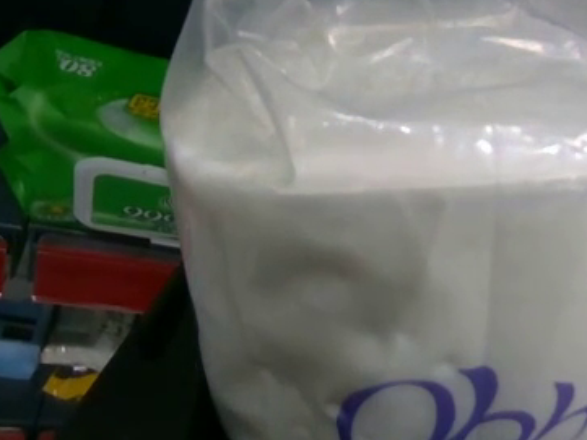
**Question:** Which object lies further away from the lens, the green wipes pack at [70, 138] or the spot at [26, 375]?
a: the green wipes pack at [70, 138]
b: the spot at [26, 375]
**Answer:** b

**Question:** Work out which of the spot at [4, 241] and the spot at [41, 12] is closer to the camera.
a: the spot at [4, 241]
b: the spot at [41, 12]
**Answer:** a

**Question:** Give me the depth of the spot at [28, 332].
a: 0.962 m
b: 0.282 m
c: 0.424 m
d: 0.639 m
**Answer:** d

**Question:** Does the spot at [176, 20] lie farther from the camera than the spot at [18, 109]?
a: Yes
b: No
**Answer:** a

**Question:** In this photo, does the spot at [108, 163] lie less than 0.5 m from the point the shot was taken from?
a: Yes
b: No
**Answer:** a

